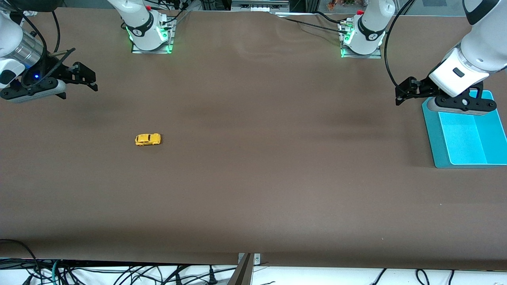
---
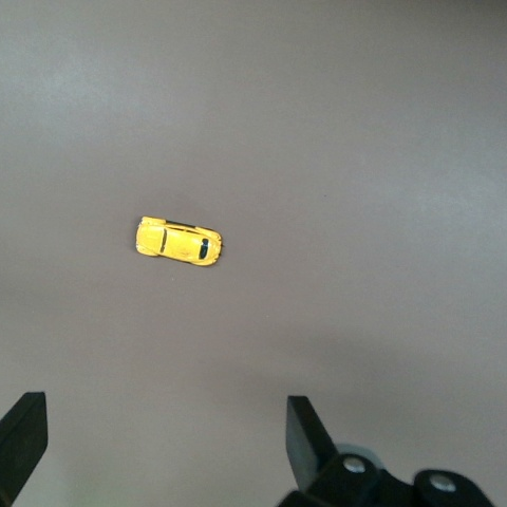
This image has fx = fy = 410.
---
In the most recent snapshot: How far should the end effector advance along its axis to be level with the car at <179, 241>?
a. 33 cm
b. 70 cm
a
